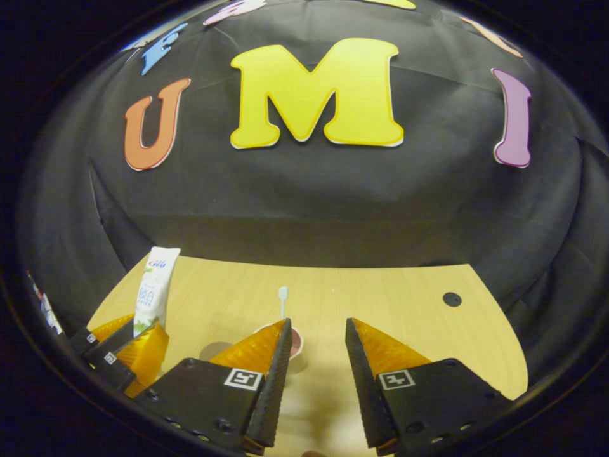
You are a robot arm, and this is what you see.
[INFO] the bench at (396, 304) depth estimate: 0.374 metres.
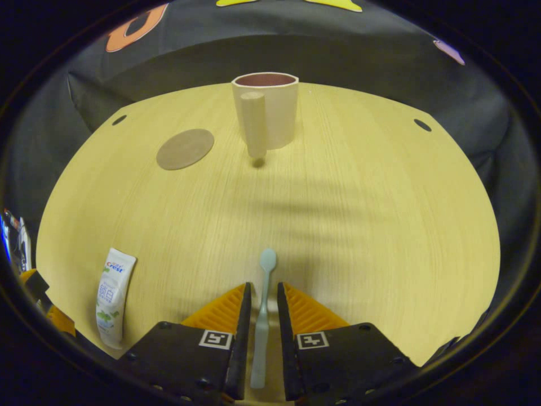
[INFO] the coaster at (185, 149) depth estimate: 0.242 metres.
